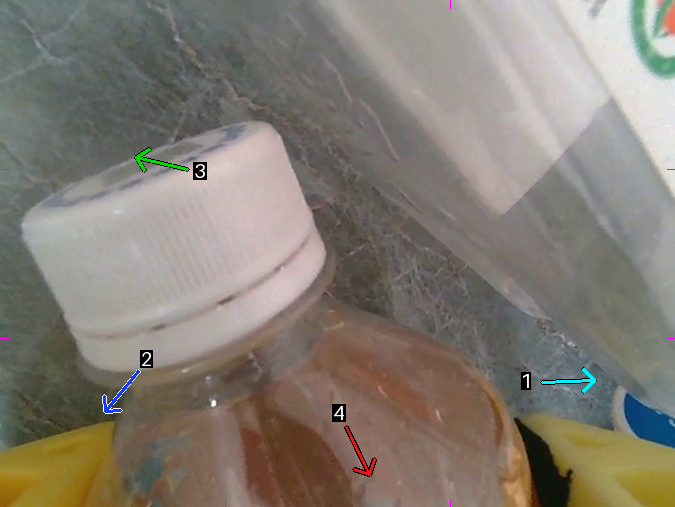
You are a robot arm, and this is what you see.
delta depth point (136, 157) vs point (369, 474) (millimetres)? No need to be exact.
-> 23 mm.
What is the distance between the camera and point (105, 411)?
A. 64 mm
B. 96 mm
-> B. 96 mm
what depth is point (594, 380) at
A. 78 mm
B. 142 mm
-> B. 142 mm
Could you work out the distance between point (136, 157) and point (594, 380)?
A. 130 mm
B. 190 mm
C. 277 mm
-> A. 130 mm
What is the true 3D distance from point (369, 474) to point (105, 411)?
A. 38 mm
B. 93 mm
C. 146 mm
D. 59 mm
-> D. 59 mm
